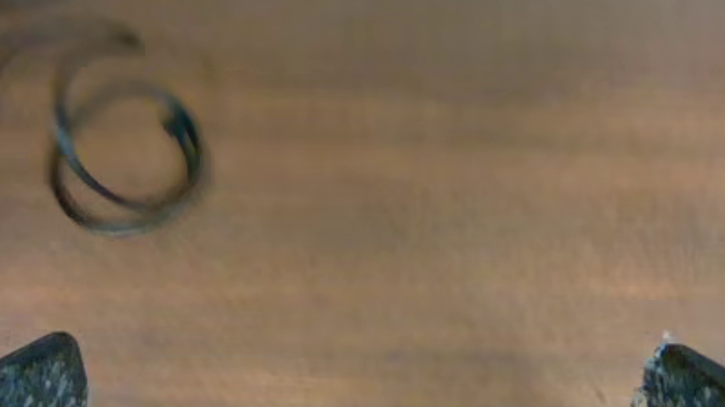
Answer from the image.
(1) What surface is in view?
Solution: A brown, wood-like surface
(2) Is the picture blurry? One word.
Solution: Yes
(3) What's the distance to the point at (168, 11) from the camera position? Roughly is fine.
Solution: It's about 20 in away.
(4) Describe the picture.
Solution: A blurry close view of a brown, wood-like surface shows a dark, thin looped cord at the upper left and two dark, speckled gripper tips at the bottom corners.
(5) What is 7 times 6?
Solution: 42
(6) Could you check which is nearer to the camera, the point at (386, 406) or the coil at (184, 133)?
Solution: It's the point at (386, 406).
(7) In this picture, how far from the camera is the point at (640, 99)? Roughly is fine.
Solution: The camera is 20 in from the point at (640, 99).
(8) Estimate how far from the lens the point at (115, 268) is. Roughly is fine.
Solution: Approximately 16 in.
